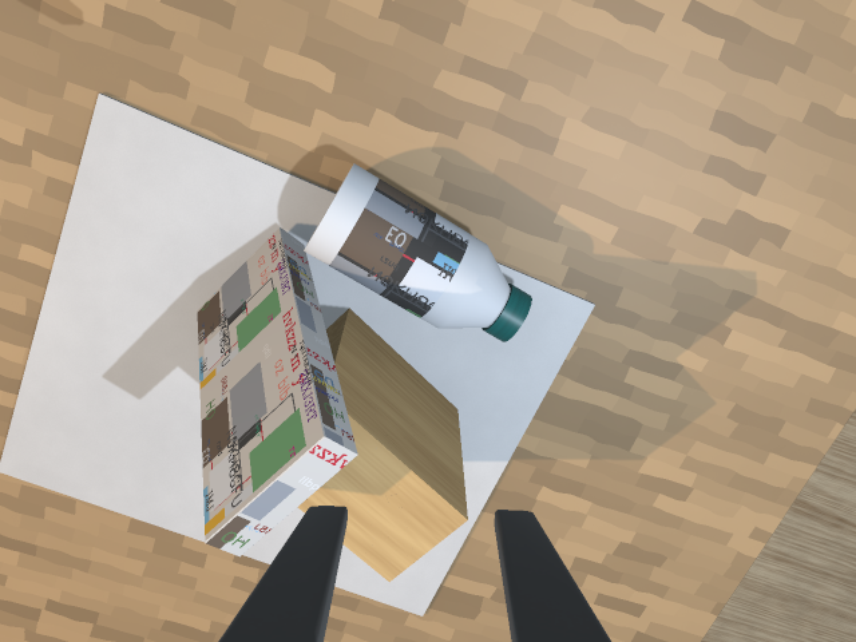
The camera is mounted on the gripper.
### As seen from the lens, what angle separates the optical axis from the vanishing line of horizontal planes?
about 69 degrees

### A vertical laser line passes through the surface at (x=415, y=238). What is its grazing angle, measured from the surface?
about 56 degrees

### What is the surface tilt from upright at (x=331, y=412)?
about 0 degrees

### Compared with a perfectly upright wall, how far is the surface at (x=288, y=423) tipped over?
about 21 degrees

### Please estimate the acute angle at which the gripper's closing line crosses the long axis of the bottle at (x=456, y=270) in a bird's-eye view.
about 30 degrees

